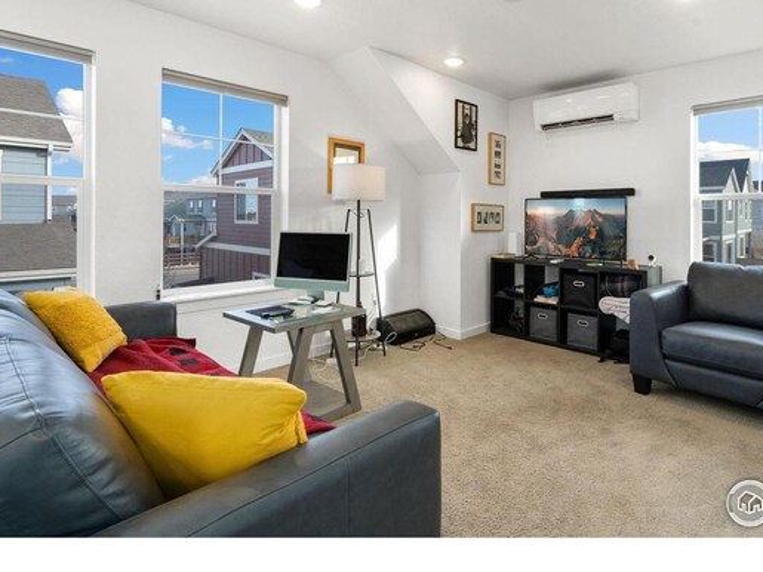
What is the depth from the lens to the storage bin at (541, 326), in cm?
424.2
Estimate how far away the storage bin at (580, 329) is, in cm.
394.1
